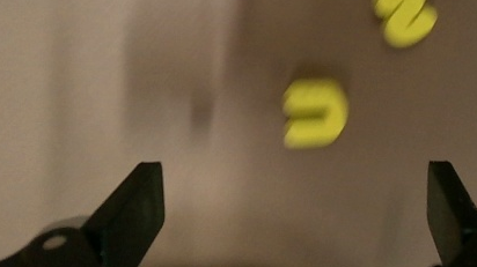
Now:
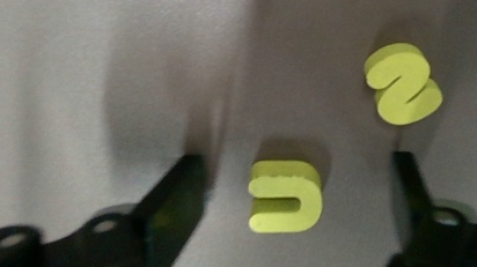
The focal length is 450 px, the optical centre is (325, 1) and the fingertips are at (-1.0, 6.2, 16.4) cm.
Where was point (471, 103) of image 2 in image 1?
[458, 23]
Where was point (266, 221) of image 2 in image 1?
[298, 135]
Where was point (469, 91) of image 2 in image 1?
[460, 13]
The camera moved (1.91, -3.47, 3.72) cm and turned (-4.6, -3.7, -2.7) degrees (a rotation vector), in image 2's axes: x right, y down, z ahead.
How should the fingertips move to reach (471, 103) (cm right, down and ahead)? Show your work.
Same point in image 1: (458, 23)
Lens distortion: small
With the camera's turn undone = (458, 23) rotated by (4.6, 3.7, 2.7) degrees = (490, -6)
Disparity in y = -6 - 103 = -109 px
Pixels from centre = -6 - 1 = -7 px
Depth = (focal length × move down - pixels from centre × move ahead) / disparity = (450 × (-3.47) - (-7) × 3.72) / (-109) = (-1561.5 - (-26.04)) / (-109) = -1535.46 / (-109) = 14.1 cm
Right of the camera = (x - centre x) × depth / focal length = (471 - 325) × 14.1 / 450 = 4.6 cm
Down from the camera = (y - centre y) × depth / focal length = (103 - 1) × 14.1 / 450 = 3.2 cm
From the fingertips = (right, down, depth) - fingertips = (4.6, 3.2, 14.1) - (-1.0, 6.2, 16.4) = (5.6, -3.0, -2.3) cm
Between the fingers? no
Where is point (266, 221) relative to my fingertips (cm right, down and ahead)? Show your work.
Same point in image 1: (298, 135)
Lens distortion: small
With the camera's turn undone = (298, 135) rotated by (4.6, 3.7, 2.7) degrees = (322, 96)
Disparity in y = 96 - 221 = -125 px
Pixels from centre = 96 - 1 = 95 px
Depth = (focal length × move down - pixels from centre × move ahead) / disparity = (450 × (-3.47) - 95 × 3.72) / (-125) = (-1561.5 - 353.4) / (-125) = -1914.9 / (-125) = 15.3 cm
Right of the camera = (x - centre x) × depth / focal length = (266 - 325) × 15.3 / 450 = -2.0 cm
Down from the camera = (y - centre y) × depth / focal length = (221 - 1) × 15.3 / 450 = 7.5 cm
From the fingertips = (right, down, depth) - fingertips = (-2.0, 7.5, 15.3) - (-1.0, 6.2, 16.4) = (-1.0, 1.3, -1.1) cm
Between the fingers? maybe
